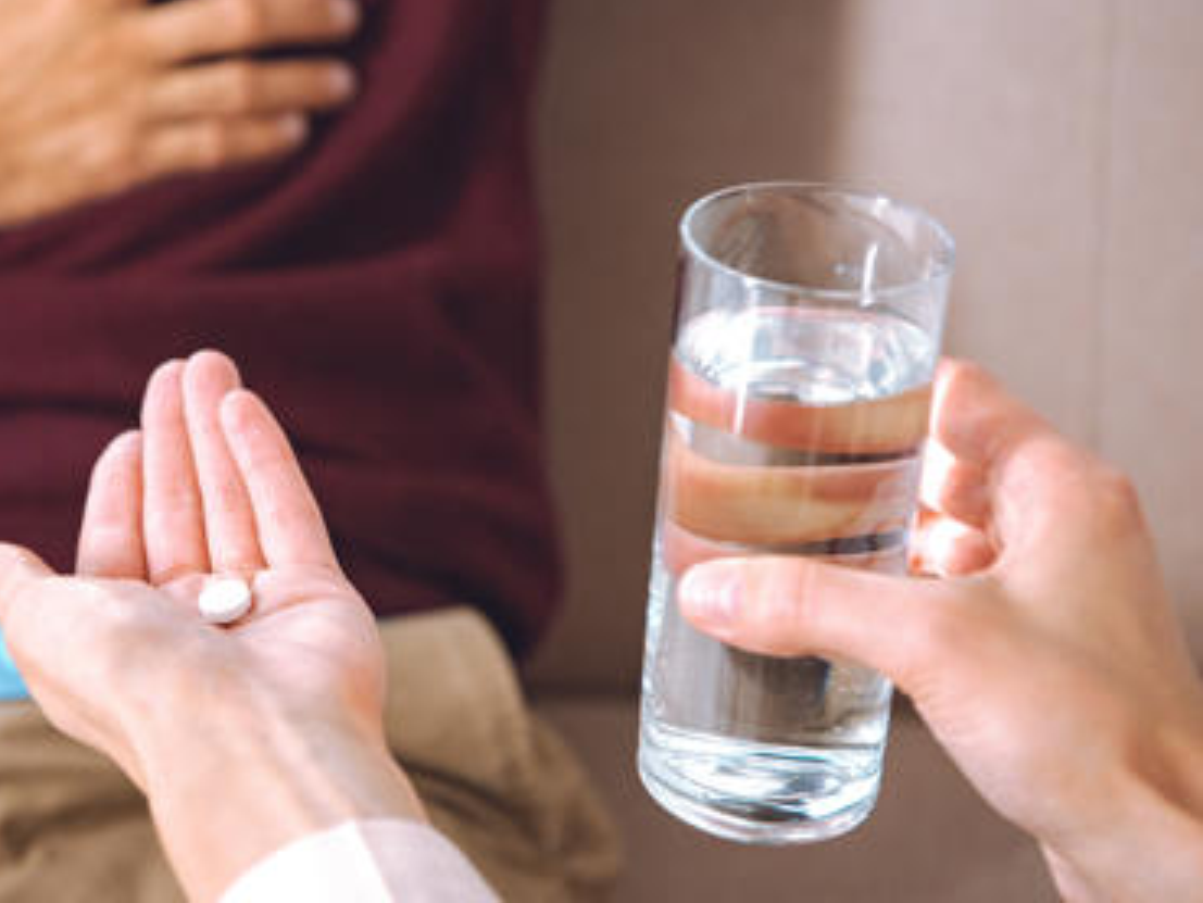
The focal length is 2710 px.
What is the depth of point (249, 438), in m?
0.673
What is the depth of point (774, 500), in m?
0.594
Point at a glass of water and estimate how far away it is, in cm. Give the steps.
Pixel: (784, 484)
Edges: (744, 836), (823, 190)
Apparent span = √((823 − 744)² + (836 − 190)²) = 651 px
Physical span ≈ 14.5 cm
Distance = focal length × physical span ÷ apparent span = 2710 × 14.5 ÷ 651 = 60.4 cm
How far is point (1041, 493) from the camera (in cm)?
62.8
